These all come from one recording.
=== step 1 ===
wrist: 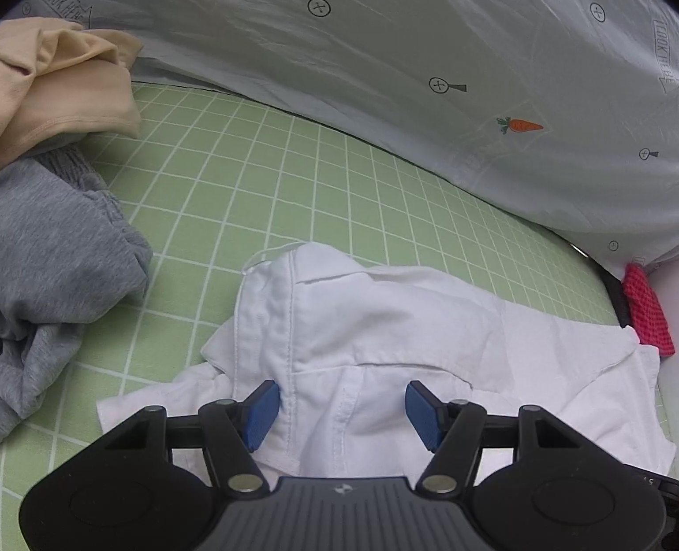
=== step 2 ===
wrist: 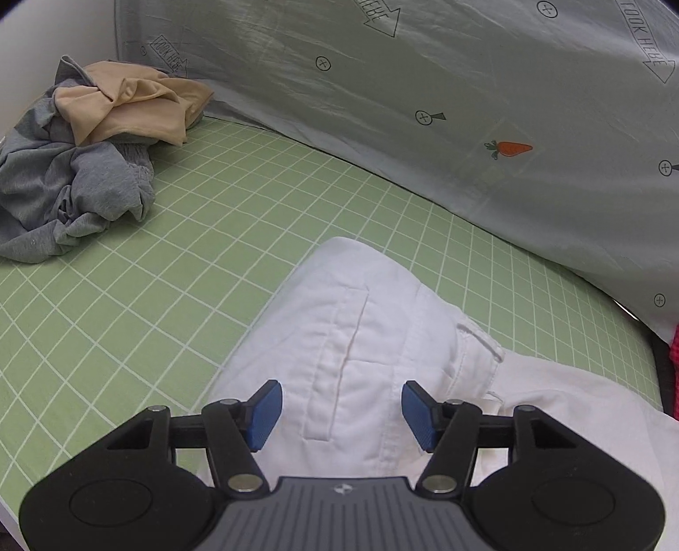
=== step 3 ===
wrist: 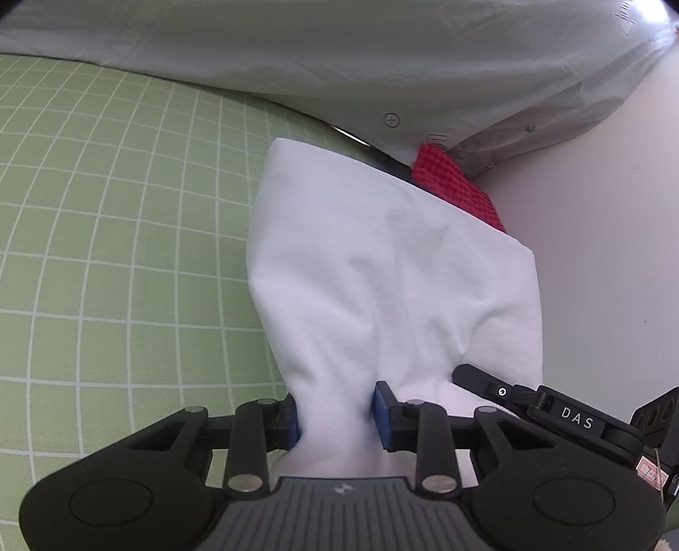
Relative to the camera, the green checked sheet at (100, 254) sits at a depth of 204 mm.
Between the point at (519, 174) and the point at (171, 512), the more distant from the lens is the point at (519, 174).
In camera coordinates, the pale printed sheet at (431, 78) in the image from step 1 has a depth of 356 mm.
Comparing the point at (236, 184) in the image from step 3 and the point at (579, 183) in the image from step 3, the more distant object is the point at (579, 183) in the image from step 3.
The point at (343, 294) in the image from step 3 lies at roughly 140 mm from the camera.
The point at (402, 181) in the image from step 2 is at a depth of 533 mm.
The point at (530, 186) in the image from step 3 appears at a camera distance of 637 mm.
